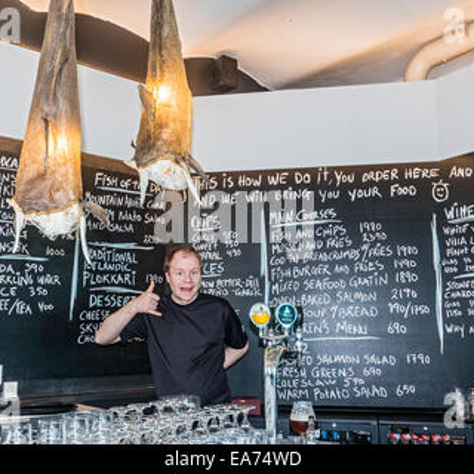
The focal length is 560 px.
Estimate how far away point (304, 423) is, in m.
1.890
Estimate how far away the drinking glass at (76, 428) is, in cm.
169.5
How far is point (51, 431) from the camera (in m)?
1.647
